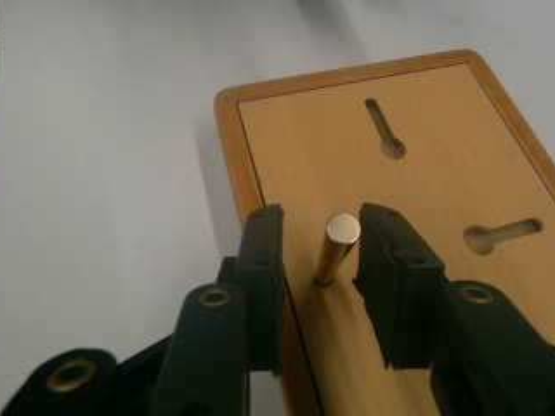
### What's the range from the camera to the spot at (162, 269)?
It's 14.0 centimeters away.

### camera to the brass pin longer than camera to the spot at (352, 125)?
no

